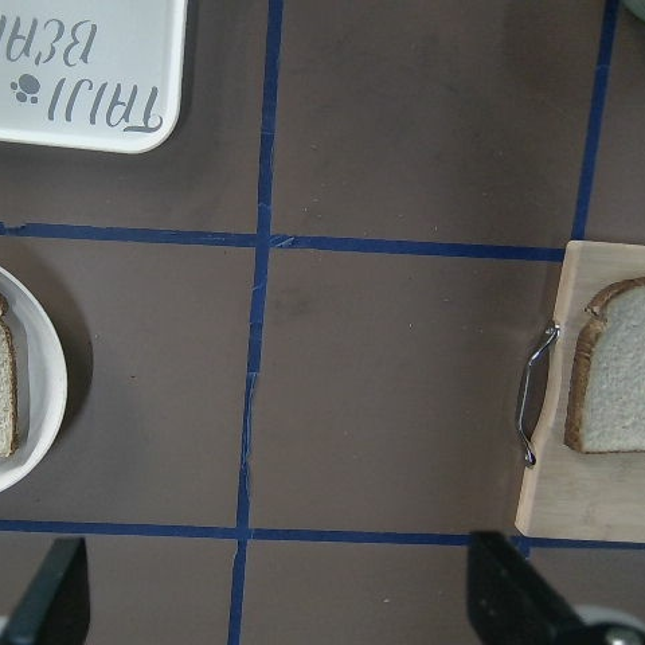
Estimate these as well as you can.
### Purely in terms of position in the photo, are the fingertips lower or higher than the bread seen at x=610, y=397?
lower

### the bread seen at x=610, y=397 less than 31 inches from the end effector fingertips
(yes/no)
yes

